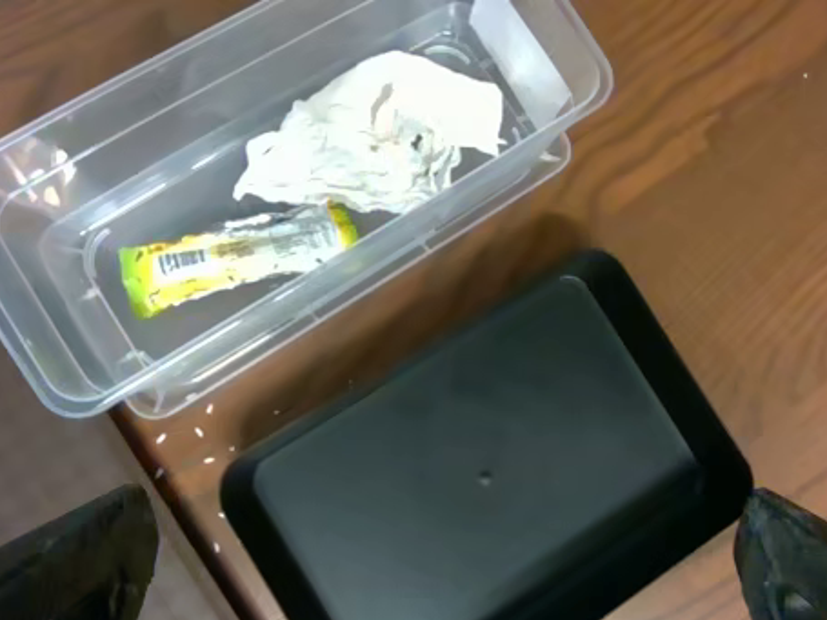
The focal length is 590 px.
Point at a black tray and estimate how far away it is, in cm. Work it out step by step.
Pixel: (473, 502)
Opposite edges: (290, 618), (690, 376)
Size in the image = sqrt((690 - 290)^2 + (618 - 376)^2) = 468 px
True size: about 28.0 cm
Distance = focal length * true size / size in the image = 590 * 28.0 / 468 = 35.3 cm
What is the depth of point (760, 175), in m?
0.419
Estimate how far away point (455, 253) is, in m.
0.390
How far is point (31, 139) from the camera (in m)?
0.274
